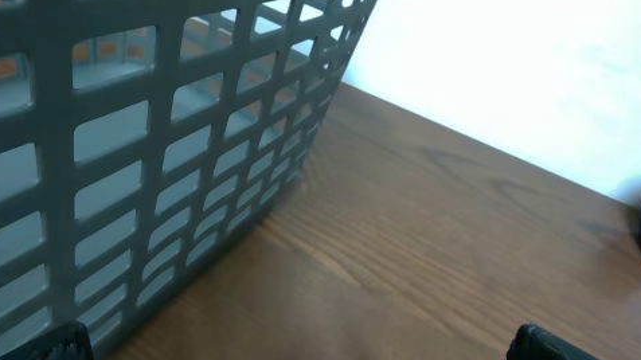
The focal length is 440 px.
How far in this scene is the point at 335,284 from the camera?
321 mm

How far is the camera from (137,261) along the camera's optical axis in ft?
0.578

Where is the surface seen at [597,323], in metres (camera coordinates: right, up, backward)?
(0.231, -0.120, -0.371)

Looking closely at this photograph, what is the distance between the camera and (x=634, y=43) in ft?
1.594

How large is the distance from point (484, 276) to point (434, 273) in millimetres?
49

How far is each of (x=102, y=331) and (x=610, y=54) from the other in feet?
1.831

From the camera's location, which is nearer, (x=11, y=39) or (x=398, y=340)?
(x=11, y=39)

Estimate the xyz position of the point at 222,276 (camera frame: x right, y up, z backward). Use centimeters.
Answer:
(-6.8, -6.6, -29.6)

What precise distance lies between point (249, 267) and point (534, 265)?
0.879ft

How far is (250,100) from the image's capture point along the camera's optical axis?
18.4 centimetres

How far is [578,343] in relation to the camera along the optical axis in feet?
1.134

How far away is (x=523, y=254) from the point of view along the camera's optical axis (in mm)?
418

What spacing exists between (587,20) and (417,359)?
0.420 m

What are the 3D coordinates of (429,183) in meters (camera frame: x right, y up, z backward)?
(0.115, -0.004, -0.471)

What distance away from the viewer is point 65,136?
10.5 cm

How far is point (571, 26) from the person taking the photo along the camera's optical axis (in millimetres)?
498

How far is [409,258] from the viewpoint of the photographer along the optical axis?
0.366 m

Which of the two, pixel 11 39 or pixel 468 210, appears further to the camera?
pixel 468 210

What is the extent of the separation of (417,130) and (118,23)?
19.36 inches

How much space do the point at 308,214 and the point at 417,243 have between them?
0.325 feet

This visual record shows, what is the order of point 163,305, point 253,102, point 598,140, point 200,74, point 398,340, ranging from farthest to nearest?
point 598,140, point 398,340, point 163,305, point 253,102, point 200,74

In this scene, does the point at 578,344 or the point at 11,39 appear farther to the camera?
the point at 578,344

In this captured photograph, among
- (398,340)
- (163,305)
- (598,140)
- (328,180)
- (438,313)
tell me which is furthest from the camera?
(598,140)
